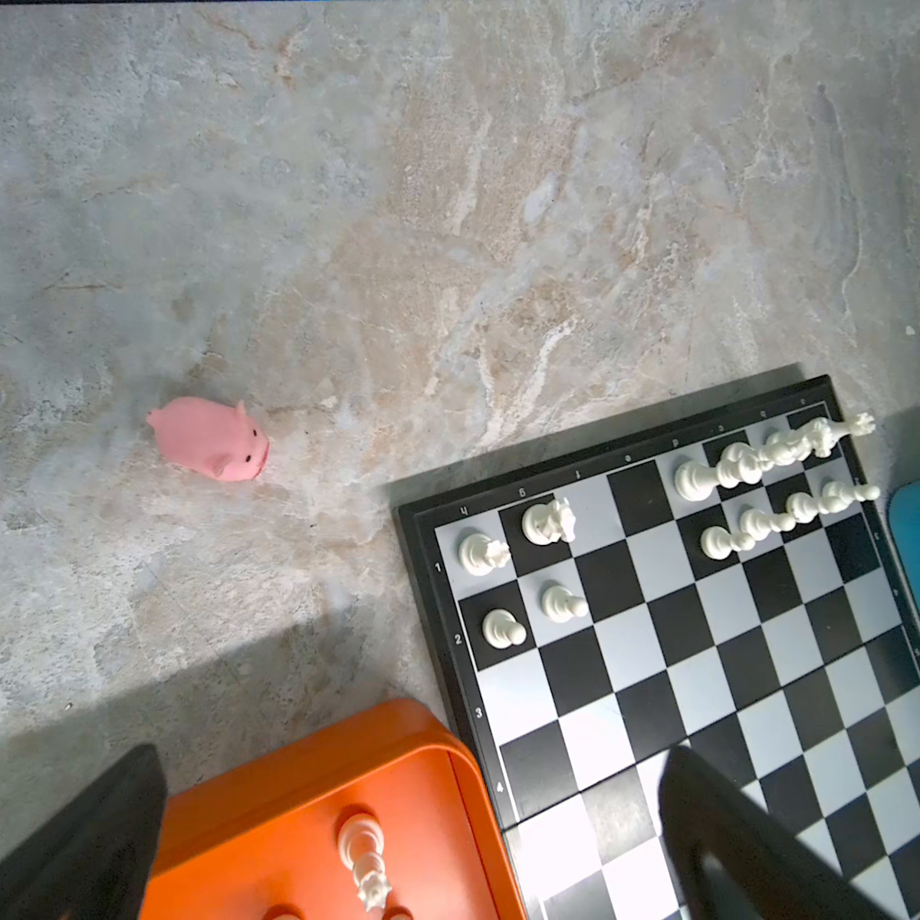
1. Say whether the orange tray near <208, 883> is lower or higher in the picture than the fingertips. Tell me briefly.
In the picture, the orange tray near <208, 883> appears lower than the fingertips.
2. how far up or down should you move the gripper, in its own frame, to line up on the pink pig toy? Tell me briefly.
Offset is 0.4 centimeters up.
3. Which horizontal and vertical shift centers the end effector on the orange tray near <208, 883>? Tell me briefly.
Move 8.1 centimeters to the left and 14.7 centimeters down.
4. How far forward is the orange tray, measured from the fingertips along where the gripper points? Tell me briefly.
About 5.9 centimeters, forward only.
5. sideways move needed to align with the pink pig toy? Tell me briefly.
About 8.2 centimeters to the left.
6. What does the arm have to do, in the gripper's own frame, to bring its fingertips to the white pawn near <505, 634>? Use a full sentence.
It's 4.4 centimeters to the right, 7.6 centimeters down and 11.5 centimeters forward.
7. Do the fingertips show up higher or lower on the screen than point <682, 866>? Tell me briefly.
In the 2D image, the fingertips appear higher than point <682, 866>.
